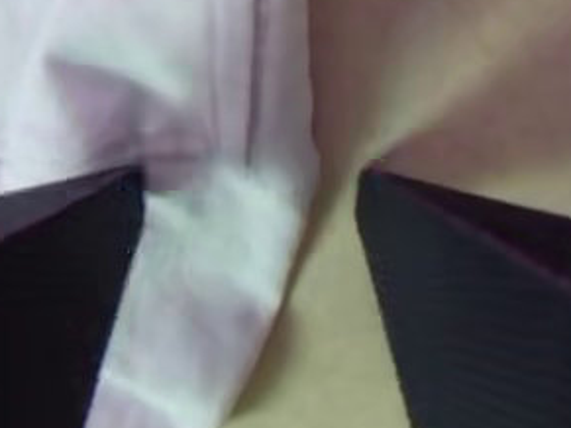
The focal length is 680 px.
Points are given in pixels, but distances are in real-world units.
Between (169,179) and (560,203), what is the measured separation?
6.8 cm

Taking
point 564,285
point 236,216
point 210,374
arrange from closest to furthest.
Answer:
1. point 564,285
2. point 236,216
3. point 210,374

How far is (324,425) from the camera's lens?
16.8cm

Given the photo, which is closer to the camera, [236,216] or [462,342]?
[462,342]

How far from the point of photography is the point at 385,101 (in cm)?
10.8

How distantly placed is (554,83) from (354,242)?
0.155 feet

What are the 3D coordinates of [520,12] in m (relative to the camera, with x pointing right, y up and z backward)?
(0.035, 0.028, -0.093)

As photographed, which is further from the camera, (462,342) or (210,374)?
(210,374)

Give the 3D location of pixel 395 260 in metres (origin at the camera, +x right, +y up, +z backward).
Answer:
(0.016, -0.007, -0.097)

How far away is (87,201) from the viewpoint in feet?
0.29

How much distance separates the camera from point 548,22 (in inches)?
3.65

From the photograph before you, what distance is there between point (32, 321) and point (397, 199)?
5.0 centimetres

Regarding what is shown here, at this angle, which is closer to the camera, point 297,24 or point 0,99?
point 297,24

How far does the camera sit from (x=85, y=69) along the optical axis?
106 millimetres

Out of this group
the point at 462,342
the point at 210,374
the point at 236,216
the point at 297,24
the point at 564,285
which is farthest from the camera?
the point at 210,374

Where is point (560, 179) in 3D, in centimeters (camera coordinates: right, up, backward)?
(4.7, 0.4, -10.9)

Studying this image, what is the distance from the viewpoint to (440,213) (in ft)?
0.26

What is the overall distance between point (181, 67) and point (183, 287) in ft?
0.19

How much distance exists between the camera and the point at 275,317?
5.73 inches

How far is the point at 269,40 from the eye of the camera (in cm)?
9.6

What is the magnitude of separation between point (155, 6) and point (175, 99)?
0.02m

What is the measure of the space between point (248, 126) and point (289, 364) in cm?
7.1

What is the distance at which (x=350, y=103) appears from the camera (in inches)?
4.27
